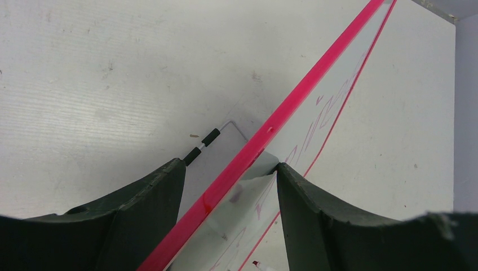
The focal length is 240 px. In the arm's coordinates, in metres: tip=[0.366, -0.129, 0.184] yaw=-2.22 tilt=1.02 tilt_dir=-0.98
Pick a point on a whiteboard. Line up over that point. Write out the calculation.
Whiteboard: at (211, 241)
Where the gripper would land: (229, 166)
Offset right in the picture ≈ -0.018 m
Offset up in the picture ≈ -0.036 m
Picture right, in the arm's axes = (cos(yaw), sin(yaw)) = (cos(-2.22), sin(-2.22)) = (-0.605, -0.797)
Picture up, in the arm's axes = (-sin(yaw), cos(yaw)) = (0.797, -0.605)
Move = offset right × picture right + offset up × picture up = -0.018 × (-0.605, -0.797) + (-0.036) × (0.797, -0.605) = (-0.018, 0.036) m
Goal = tip + move = (0.366, -0.129) + (-0.018, 0.036) = (0.348, -0.093) m
Distance to move = √((-0.018)² + 0.036²) = 0.040 m
Already lined up (within 0.02 m)? 0.040 ≥ 0.02, so no
